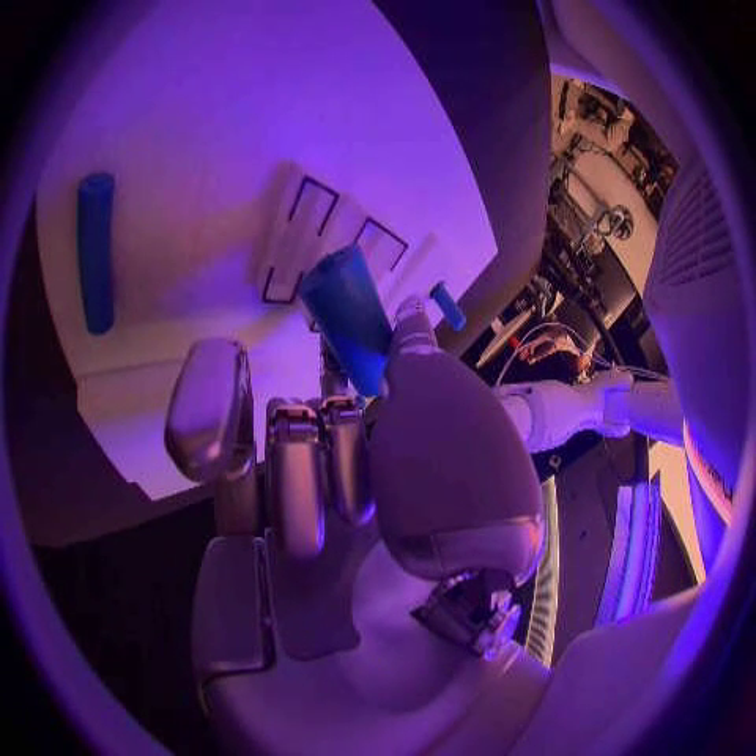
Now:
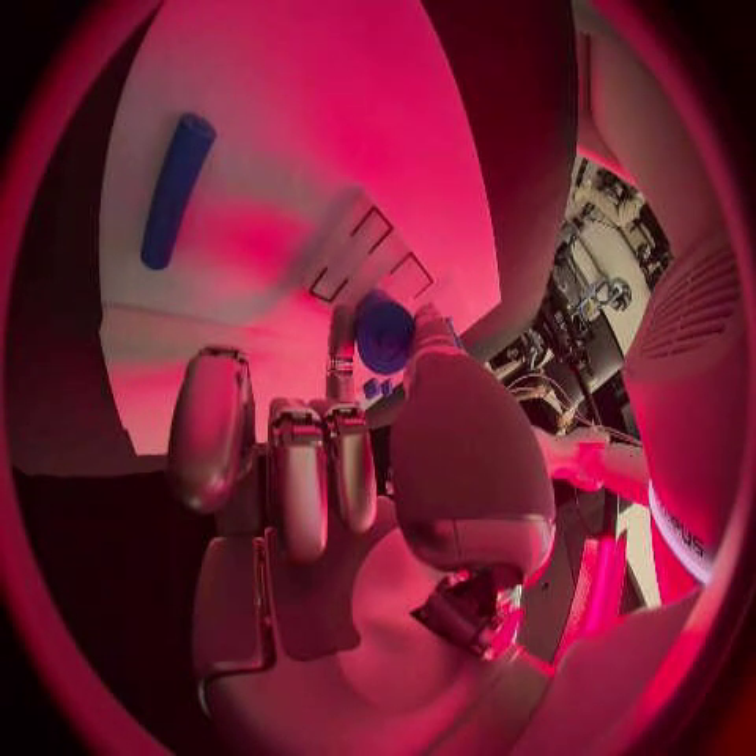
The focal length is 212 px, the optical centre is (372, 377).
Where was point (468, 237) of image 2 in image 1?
[444, 186]
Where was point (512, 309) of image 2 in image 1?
[511, 259]
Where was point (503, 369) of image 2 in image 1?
[513, 322]
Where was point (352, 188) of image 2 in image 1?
[279, 169]
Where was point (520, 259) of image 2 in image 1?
[511, 201]
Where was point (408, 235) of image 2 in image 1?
[366, 202]
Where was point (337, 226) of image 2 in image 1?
[276, 217]
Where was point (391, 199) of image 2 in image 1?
[333, 165]
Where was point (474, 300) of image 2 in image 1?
[467, 257]
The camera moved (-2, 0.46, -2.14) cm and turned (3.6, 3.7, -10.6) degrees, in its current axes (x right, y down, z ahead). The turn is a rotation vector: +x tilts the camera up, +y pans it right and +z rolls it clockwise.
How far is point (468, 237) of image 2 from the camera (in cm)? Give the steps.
Same point in image 1: (444, 186)
Lens distortion: too large to triangulate
Depth by eye ≈ 15.5 cm
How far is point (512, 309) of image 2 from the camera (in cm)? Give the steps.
Same point in image 1: (511, 259)
Lens distortion: too large to triangulate
Depth by eye ≈ 35.9 cm
